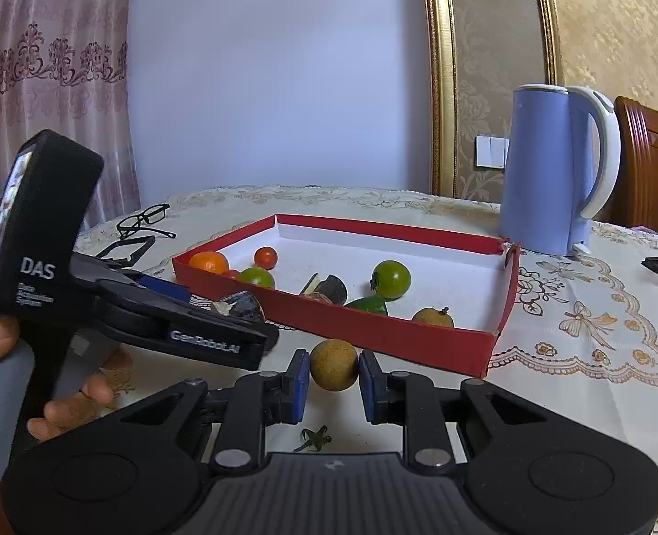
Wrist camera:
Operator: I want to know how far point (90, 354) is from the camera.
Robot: The camera is 14.4 centimetres from point (90, 354).
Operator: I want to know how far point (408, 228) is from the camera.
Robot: The camera is 39.5 centimetres from point (408, 228).
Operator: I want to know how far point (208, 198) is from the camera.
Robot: The camera is 82.3 centimetres from point (208, 198).
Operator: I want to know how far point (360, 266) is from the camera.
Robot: The camera is 37.9 centimetres from point (360, 266).
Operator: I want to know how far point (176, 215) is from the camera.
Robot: The camera is 69.2 centimetres from point (176, 215).
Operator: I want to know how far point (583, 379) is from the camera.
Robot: The camera is 18.1 centimetres from point (583, 379).
